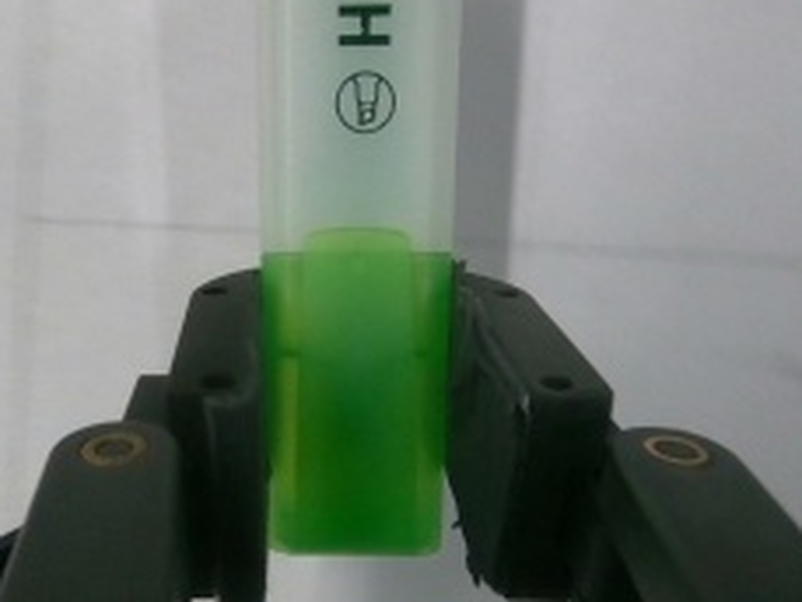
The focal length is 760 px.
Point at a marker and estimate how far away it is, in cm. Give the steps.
Pixel: (358, 43)
Opposite edges: (264, 273), (450, 273)
Size in pixels = 450 - 264 = 186 px
True size: about 2.3 cm
Distance from the camera = focal length * true size / size in pixels = 760 * 2.3 / 186 = 9.4 cm
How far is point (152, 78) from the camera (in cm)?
14.0
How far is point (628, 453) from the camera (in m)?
0.079
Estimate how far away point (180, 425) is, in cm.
8.0
